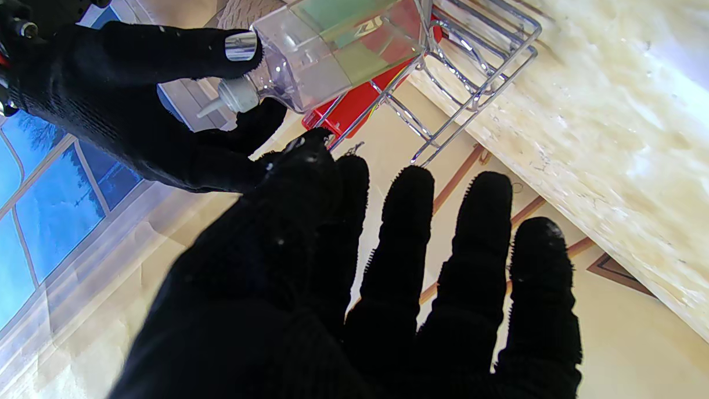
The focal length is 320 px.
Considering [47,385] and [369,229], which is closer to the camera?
[369,229]

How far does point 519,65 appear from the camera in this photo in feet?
0.683

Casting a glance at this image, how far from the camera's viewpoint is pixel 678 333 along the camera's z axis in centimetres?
31.5

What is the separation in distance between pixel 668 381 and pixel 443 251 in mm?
255

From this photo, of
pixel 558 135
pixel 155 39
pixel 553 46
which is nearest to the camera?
pixel 155 39

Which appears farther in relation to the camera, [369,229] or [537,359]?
[369,229]

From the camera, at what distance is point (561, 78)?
0.185m

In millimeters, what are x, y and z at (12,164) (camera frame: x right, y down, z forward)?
(-833, -84, 757)

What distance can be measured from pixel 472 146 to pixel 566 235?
16.2cm

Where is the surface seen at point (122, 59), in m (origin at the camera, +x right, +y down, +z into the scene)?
(-0.107, -0.064, 0.146)

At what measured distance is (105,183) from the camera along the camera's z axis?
23.89 inches

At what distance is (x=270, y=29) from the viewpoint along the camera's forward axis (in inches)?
6.30

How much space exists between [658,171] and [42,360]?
856 millimetres

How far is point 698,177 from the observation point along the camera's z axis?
155mm

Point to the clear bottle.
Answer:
(334, 46)

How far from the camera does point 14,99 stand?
0.565 ft

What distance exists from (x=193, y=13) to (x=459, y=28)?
623 mm

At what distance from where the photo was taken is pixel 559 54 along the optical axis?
0.172 meters
